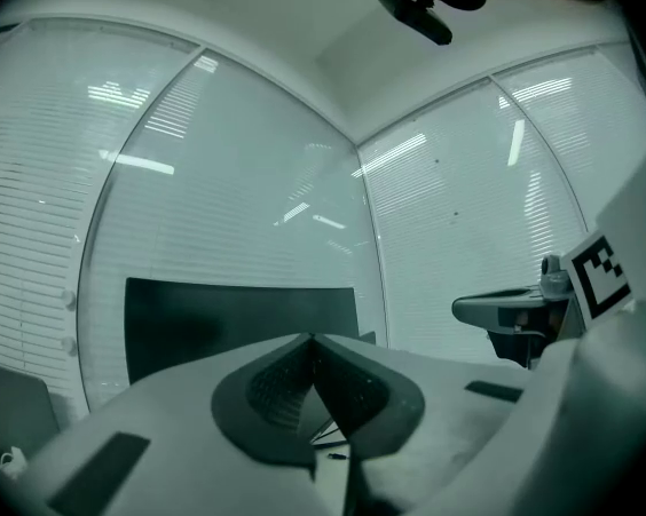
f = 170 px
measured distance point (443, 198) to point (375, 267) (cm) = 56.3
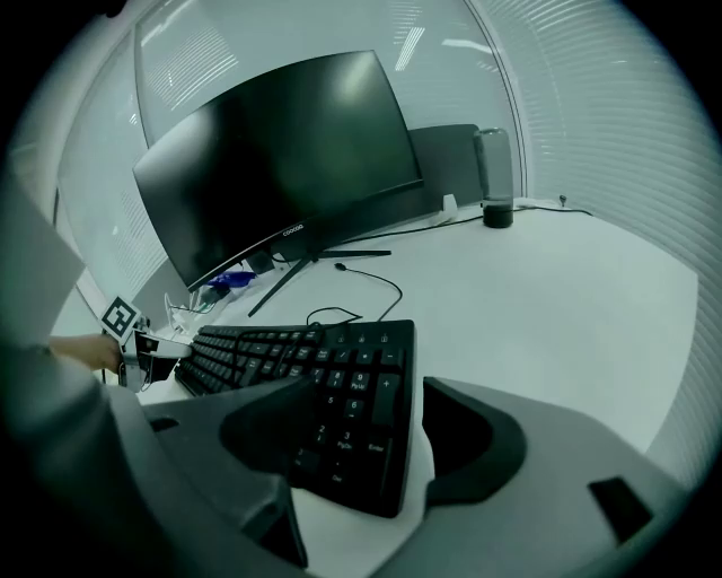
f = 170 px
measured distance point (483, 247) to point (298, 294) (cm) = 35.7
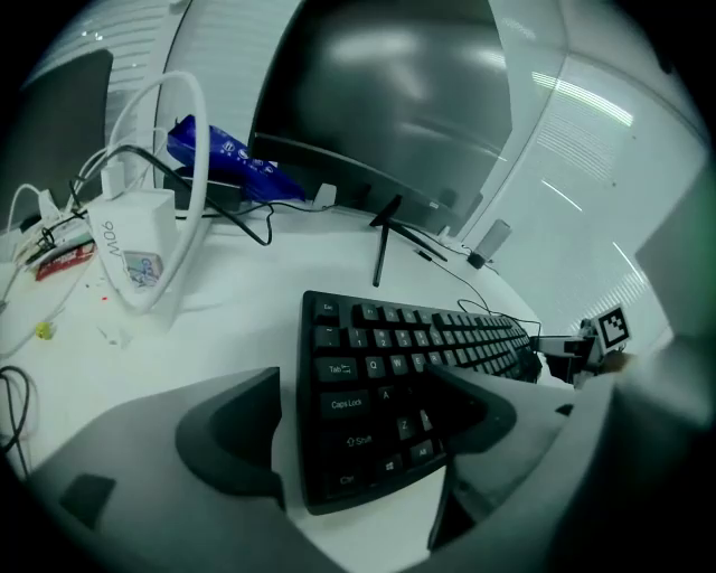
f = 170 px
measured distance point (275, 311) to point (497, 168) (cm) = 102.0
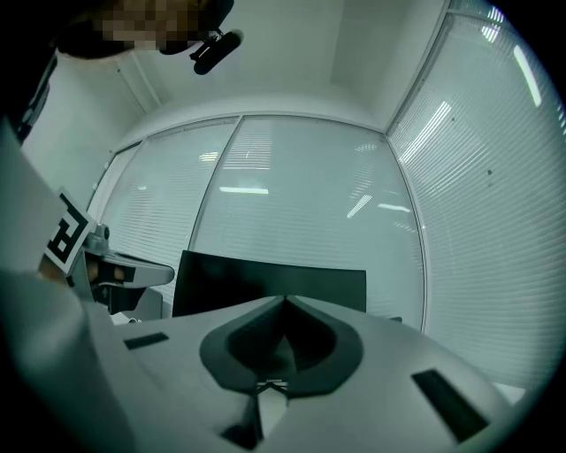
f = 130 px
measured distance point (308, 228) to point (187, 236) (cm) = 59.1
